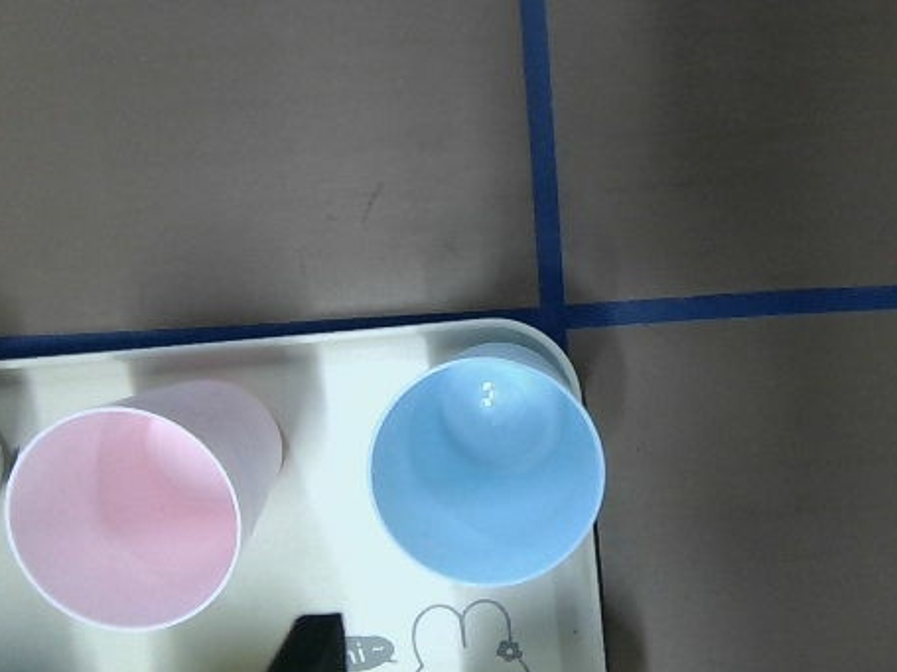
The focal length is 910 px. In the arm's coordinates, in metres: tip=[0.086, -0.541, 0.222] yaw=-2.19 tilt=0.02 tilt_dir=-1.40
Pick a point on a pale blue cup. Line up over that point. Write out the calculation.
Pale blue cup: at (485, 456)
Spot straight below the gripper: (595, 427)
Gap right in the picture ≈ -0.043 m
Gap up in the picture ≈ -0.026 m
Picture right, in the arm's axes = (cos(yaw), sin(yaw)) = (cos(-2.19), sin(-2.19)) = (-0.580, -0.814)
Picture up, in the arm's axes = (-sin(yaw), cos(yaw)) = (0.814, -0.580)
Move = gap right * picture right + gap up * picture up = -0.043 * (-0.580, -0.814) + (-0.026) * (0.814, -0.580) = (0.004, 0.050) m
New position = tip + move = (0.086, -0.541) + (0.004, 0.050) = (0.090, -0.491) m
Length of the move = sqrt(0.004^2 + 0.050^2) = 0.050 m
Lined up already (within 0.02 m)? 0.050 >= 0.02, so no
